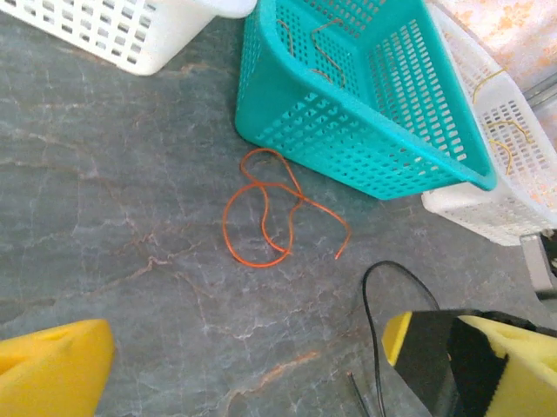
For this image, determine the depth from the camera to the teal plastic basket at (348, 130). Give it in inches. 10in
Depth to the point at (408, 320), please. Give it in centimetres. 21cm
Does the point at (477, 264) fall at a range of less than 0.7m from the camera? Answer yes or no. yes
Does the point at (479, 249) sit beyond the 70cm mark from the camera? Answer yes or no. no
